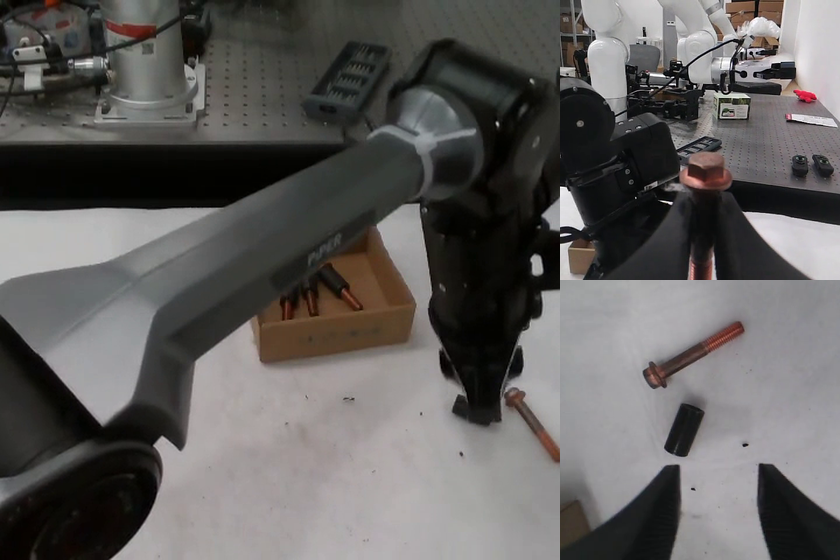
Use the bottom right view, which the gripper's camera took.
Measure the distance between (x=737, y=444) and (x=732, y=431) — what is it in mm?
10

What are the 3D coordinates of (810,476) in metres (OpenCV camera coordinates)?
(0.081, 0.041, 0.209)

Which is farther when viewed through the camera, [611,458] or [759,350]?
[611,458]

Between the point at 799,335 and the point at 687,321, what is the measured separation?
7.9cm

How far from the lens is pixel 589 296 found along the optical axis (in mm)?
208

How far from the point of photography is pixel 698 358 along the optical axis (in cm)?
20.2

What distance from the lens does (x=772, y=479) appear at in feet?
0.327

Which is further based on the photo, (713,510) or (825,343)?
(713,510)

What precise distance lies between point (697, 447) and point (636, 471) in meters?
0.050

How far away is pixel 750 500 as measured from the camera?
21.7cm

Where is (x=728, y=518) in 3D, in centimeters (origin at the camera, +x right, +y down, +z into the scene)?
(2.1, 7.4, 22.1)

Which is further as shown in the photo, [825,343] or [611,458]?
[611,458]

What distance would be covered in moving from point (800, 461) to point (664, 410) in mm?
106

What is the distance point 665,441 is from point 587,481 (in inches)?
2.72

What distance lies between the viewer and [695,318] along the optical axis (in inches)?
7.94

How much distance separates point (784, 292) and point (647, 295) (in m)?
0.095

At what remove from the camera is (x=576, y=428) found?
224 mm

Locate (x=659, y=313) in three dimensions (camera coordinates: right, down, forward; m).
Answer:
(-0.029, -0.076, 0.204)

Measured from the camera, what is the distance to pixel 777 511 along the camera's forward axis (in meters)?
0.090

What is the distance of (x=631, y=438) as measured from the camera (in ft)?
0.722

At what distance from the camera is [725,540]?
223 millimetres
